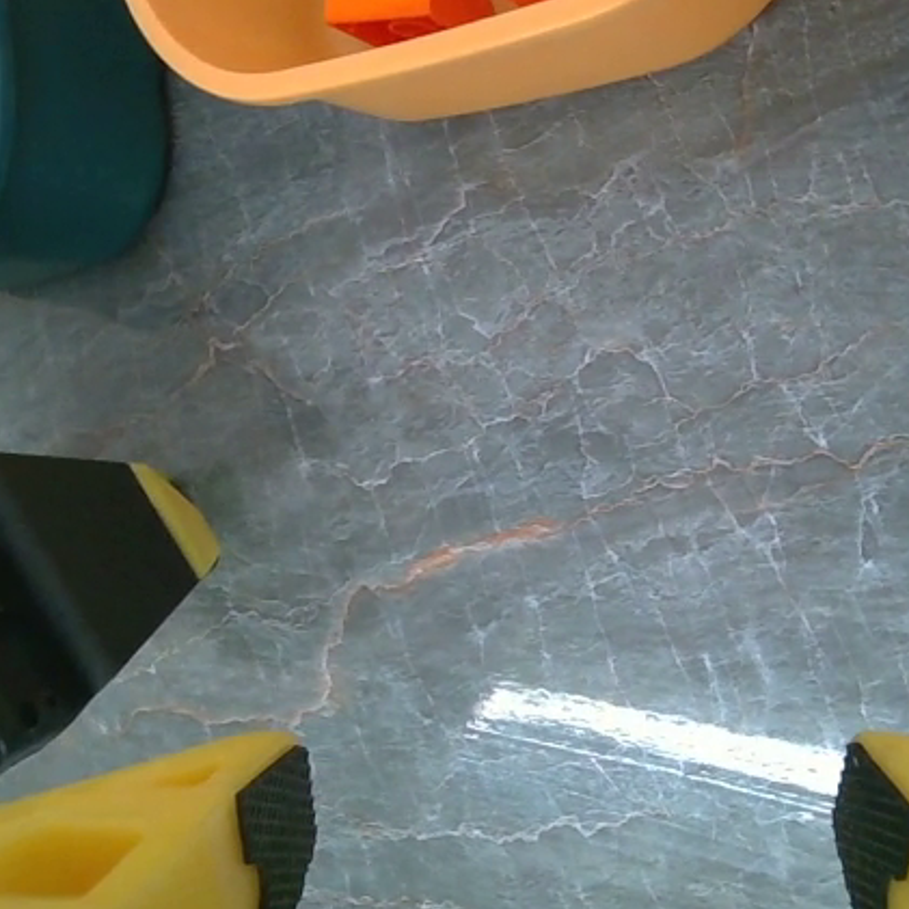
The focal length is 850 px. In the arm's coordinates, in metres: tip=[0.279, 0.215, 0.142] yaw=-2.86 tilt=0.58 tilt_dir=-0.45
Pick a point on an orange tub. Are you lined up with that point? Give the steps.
Orange tub: at (430, 85)
Where the gripper would land: (800, 561)
Gap right in the image ≈ -0.068 m
Gap up in the image ≈ 0.106 m
Image right, in the arm's axes = (cos(yaw), sin(yaw)) = (cos(-2.86), sin(-2.86)) = (-0.961, -0.278)
Image up, in the arm's axes = (-sin(yaw), cos(yaw)) = (0.278, -0.961)
Move = gap right * image right + gap up * image up = -0.068 * (-0.961, -0.278) + 0.106 * (0.278, -0.961) = (0.095, -0.083) m
Target = tip + move = (0.279, 0.215) + (0.095, -0.083) = (0.374, 0.132) m
Length of the move = sqrt(0.095^2 + (-0.083)^2) = 0.126 m
Lined up (within 0.02 m)? 0.126 >= 0.02, so no
